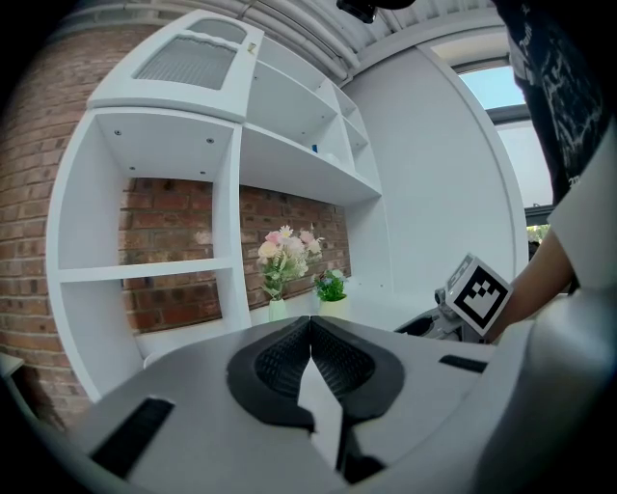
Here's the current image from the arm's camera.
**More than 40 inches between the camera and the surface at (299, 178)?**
No.

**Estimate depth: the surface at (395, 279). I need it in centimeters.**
66.6 centimeters.

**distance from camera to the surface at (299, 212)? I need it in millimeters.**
708 millimeters.

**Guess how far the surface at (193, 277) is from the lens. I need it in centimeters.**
38.2 centimeters.

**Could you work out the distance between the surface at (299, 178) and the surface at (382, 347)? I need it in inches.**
19.5 inches.

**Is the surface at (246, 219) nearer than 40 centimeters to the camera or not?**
No.

